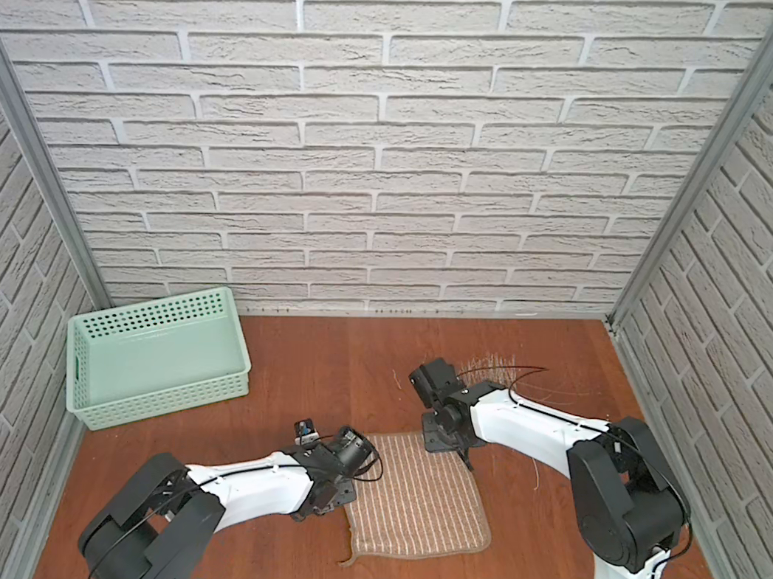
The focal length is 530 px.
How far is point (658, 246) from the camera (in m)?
1.087
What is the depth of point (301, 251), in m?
1.139
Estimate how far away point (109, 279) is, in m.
1.200
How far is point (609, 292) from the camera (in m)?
1.222
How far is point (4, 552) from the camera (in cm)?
90.3
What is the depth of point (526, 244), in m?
1.127
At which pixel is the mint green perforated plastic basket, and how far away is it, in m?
(179, 352), 1.179 m
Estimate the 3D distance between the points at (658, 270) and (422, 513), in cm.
72.6
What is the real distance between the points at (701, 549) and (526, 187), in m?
0.714
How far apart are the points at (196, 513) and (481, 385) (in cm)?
43.6
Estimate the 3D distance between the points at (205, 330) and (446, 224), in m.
0.569
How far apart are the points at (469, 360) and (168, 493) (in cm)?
78.5
